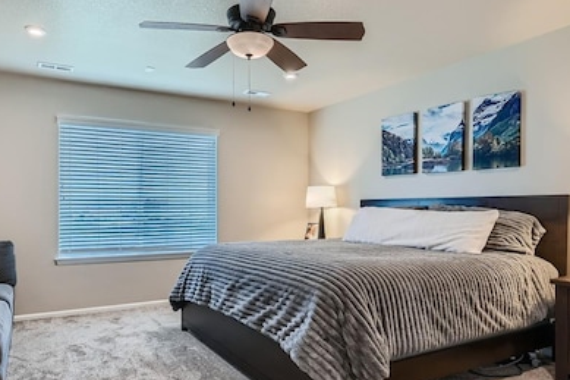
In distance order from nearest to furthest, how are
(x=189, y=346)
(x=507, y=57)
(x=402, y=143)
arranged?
(x=189, y=346) → (x=507, y=57) → (x=402, y=143)

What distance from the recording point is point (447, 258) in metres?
2.84

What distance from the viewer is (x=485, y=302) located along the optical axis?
269 centimetres

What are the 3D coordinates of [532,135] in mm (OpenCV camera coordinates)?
(1956, -427, 3666)

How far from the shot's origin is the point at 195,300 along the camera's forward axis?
318 cm

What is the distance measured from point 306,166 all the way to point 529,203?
283 cm

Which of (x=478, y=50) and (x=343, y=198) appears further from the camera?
(x=343, y=198)

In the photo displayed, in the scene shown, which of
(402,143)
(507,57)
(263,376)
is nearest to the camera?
(263,376)

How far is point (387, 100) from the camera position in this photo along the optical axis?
481cm

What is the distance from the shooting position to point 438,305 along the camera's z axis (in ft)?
8.05

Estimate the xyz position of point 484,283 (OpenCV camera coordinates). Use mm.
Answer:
(1199, 584, 2715)

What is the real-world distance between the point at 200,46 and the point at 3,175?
7.62ft

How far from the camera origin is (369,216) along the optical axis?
4.21m

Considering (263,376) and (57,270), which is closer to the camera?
(263,376)

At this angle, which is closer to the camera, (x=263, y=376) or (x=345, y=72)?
(x=263, y=376)

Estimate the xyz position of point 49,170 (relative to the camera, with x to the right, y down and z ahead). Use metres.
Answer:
(-2.44, -0.20, 3.94)

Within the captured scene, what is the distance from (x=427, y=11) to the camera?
3004 millimetres

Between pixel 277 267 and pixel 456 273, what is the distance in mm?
1068

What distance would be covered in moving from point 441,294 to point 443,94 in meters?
2.42

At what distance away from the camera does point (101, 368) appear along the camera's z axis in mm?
2654

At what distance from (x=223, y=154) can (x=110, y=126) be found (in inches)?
55.4

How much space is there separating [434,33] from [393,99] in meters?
1.36

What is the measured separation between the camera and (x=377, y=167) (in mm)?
4916
